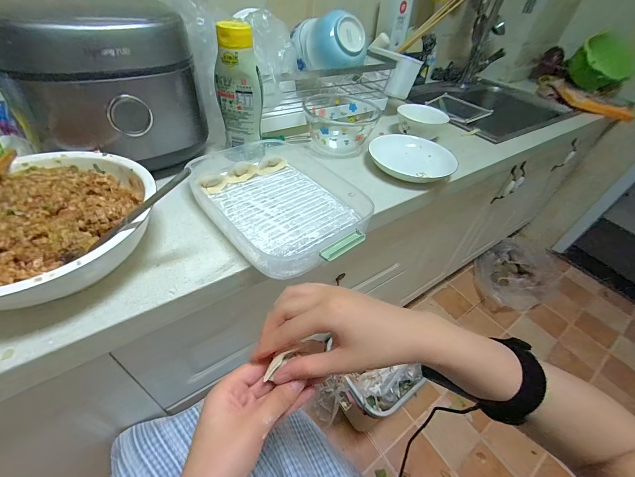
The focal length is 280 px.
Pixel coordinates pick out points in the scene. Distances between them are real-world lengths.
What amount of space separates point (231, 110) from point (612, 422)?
23.66 inches

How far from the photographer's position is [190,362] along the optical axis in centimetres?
52.2

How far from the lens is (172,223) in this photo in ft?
1.385

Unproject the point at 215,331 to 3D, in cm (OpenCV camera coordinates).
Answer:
(-17.9, 16.3, 49.7)

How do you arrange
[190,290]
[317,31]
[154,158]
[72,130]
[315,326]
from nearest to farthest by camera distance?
1. [315,326]
2. [190,290]
3. [72,130]
4. [154,158]
5. [317,31]

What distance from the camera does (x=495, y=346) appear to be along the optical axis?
25.6 centimetres

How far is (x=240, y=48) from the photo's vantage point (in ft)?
1.417

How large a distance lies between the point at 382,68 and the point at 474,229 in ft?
2.104

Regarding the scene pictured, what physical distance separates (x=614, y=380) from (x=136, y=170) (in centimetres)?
172.7

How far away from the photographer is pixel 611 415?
234 mm

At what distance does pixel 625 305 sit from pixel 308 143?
74.09 inches

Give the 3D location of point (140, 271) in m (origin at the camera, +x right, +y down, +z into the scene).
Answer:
(-0.224, 0.041, 0.359)

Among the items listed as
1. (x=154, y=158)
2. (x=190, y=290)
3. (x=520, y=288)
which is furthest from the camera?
(x=520, y=288)

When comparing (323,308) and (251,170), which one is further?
(251,170)

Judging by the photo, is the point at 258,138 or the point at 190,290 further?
the point at 258,138

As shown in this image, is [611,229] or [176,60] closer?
[176,60]

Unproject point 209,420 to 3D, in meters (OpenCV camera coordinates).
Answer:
(-0.077, 0.129, 0.202)

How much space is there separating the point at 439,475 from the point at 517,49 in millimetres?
1472

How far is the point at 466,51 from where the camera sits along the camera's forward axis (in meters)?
1.071

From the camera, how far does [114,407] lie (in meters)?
0.478

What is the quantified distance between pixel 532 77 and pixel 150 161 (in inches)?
55.52

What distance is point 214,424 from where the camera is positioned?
0.199 m

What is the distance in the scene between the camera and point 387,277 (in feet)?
2.648
